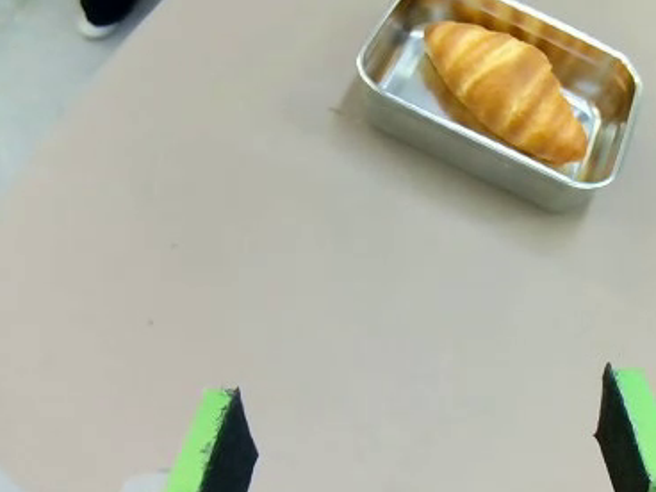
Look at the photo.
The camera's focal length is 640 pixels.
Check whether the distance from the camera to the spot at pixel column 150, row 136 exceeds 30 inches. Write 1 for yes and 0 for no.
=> 0
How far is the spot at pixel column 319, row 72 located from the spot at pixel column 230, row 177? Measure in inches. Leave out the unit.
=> 4.2
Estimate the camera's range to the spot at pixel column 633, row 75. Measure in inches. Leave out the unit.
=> 16.4
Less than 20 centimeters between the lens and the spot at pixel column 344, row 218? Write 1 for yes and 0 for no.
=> 0
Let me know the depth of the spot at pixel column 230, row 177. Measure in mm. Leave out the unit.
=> 421
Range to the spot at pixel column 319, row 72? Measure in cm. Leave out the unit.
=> 46.0
